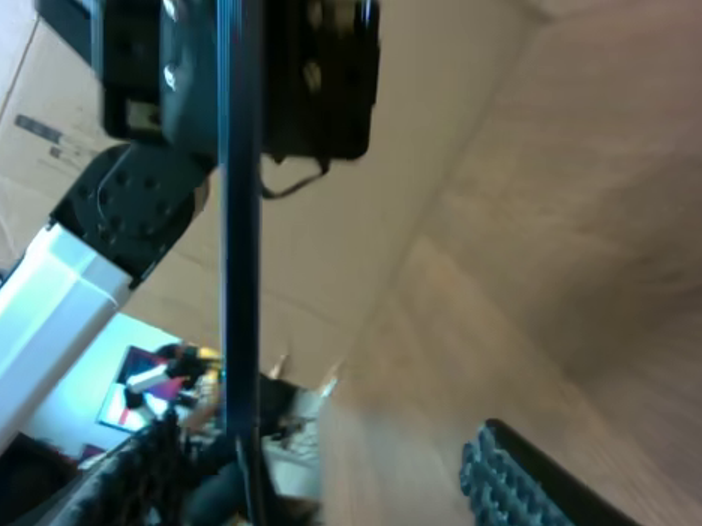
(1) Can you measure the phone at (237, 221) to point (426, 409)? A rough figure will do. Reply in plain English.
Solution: The vector from the phone at (237, 221) to point (426, 409) has a length of 21 in.
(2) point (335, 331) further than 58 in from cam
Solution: No
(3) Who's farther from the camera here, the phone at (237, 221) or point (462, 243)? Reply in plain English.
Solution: Between point (462, 243) and the phone at (237, 221), the one that lies farther from the camera is point (462, 243).
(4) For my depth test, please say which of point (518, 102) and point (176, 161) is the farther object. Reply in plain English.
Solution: Ranking point (518, 102) and point (176, 161) by depth, the farther comes out as point (518, 102).
